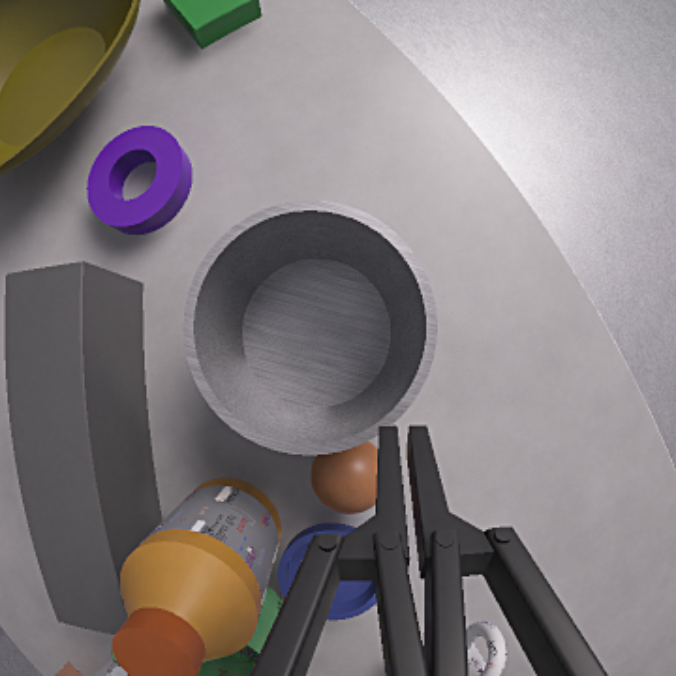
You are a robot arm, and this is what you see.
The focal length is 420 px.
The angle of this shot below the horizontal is 88 degrees.
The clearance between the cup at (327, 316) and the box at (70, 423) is 2 inches.
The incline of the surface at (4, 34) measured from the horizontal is 44 degrees.
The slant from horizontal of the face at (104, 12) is 38 degrees.
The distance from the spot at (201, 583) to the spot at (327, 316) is 6 inches.
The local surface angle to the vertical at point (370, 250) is 5 degrees.
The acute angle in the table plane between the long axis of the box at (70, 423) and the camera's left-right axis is 87 degrees.
